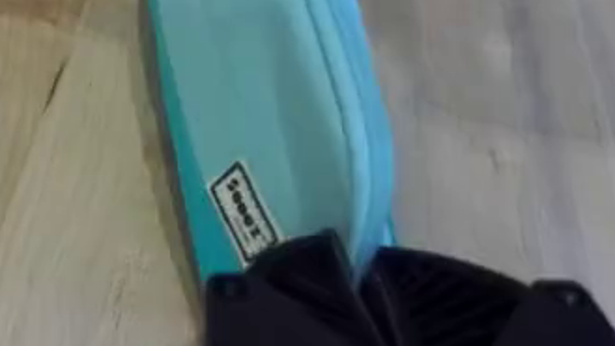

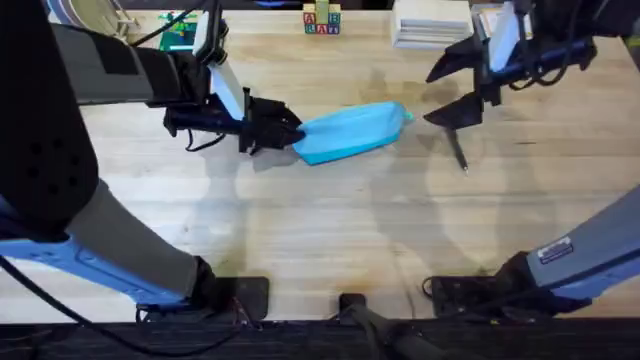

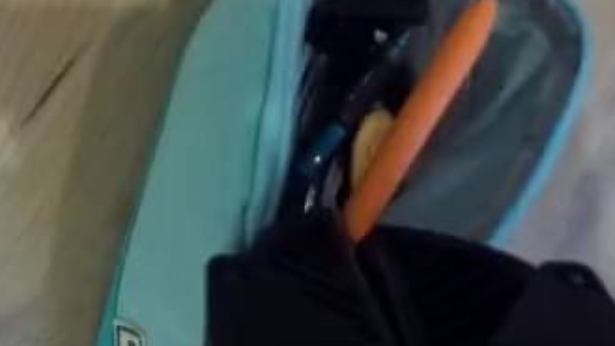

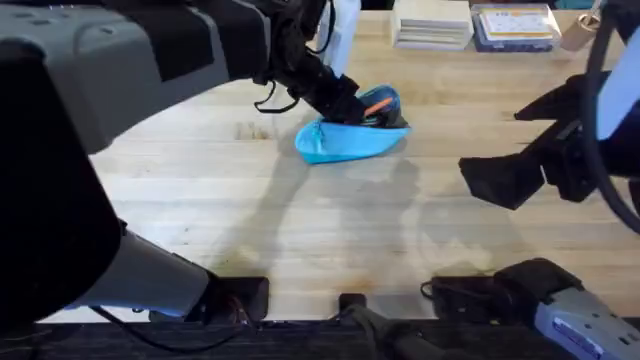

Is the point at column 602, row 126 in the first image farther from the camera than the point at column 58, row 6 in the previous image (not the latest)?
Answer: yep
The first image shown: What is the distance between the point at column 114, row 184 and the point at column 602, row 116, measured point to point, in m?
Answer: ~0.269 m
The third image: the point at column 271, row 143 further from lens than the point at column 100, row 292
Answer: nope
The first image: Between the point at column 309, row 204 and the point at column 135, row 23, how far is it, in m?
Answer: ~0.168 m
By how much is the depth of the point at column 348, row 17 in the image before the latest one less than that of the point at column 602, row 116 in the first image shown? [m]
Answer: 0.126 m
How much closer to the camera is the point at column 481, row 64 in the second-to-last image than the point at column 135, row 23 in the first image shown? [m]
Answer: 0.068 m
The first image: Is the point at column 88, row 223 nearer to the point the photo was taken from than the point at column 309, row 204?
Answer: nope
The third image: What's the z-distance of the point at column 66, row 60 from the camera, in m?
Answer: ~0.245 m
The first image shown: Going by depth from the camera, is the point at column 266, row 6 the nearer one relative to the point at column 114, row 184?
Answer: yep
